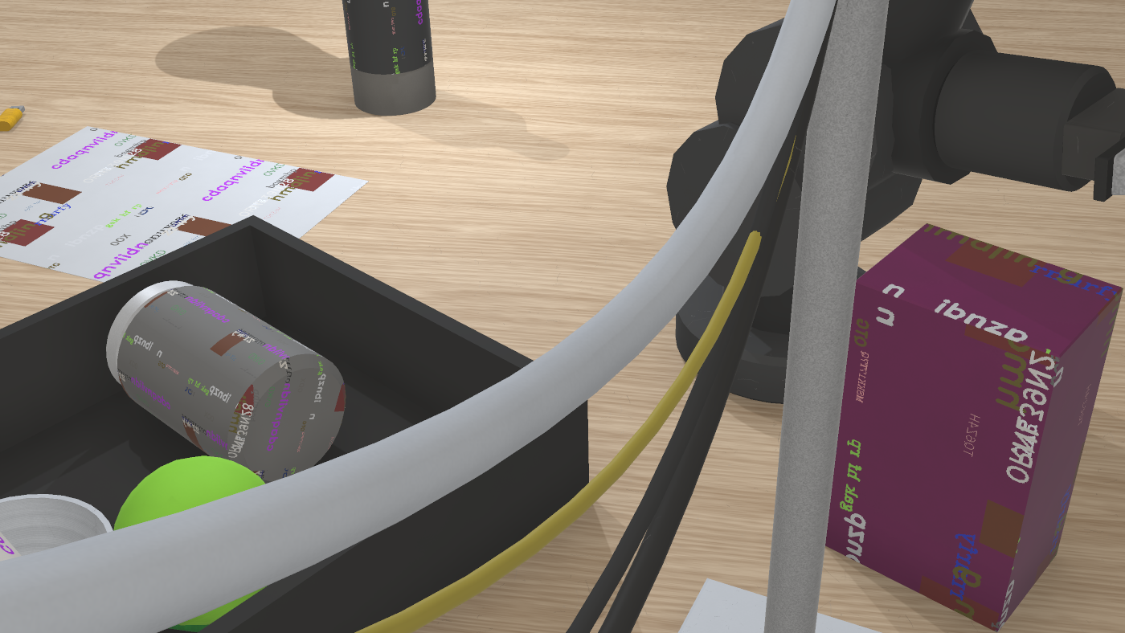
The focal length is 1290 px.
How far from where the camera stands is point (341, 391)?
74.4 cm

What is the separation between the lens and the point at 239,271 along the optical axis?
863 mm

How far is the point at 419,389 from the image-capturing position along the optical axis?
79.6 cm

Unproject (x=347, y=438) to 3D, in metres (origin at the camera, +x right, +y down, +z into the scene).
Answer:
(-0.130, 0.073, 0.780)

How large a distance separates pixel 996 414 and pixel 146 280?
1.687 ft

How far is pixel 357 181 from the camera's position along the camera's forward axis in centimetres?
106.8

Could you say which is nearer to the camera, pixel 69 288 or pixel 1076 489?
pixel 1076 489

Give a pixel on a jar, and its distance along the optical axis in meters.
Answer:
(226,379), 0.707 meters

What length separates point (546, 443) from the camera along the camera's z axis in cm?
68.4

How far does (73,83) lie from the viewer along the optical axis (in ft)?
4.131

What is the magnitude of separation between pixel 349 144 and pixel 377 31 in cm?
10.3

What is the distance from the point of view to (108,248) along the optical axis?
0.985 m

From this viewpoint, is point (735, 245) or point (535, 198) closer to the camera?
point (735, 245)

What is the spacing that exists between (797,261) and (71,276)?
0.661 m

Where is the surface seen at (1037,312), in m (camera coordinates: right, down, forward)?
(0.212, -0.002, 0.578)

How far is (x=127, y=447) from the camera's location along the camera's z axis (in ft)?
2.551

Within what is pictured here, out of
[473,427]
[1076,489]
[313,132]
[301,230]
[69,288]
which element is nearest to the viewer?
[473,427]

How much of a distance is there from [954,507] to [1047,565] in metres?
0.092
